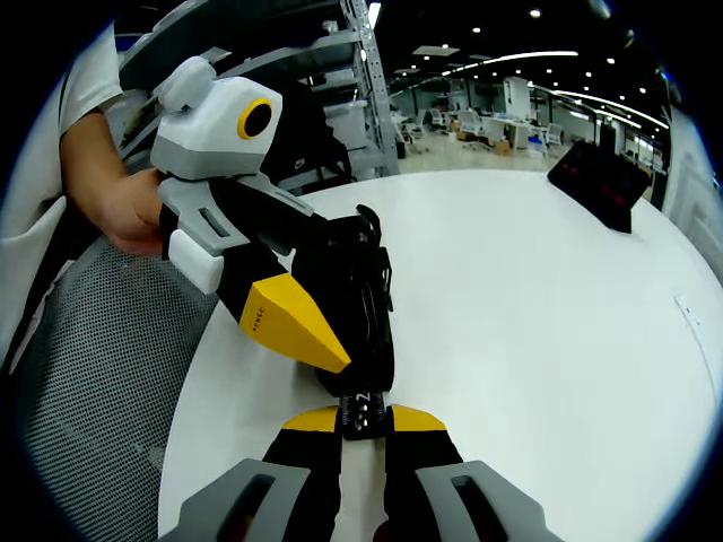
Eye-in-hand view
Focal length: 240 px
distance from camera to point (498, 430): 10.5 centimetres
range point (409, 412) to point (498, 430): 6.6 centimetres
depth to point (547, 347): 13.4 centimetres
distance between point (517, 372) and point (520, 237): 17.7 centimetres
viewer distance to point (409, 412): 9.4 centimetres
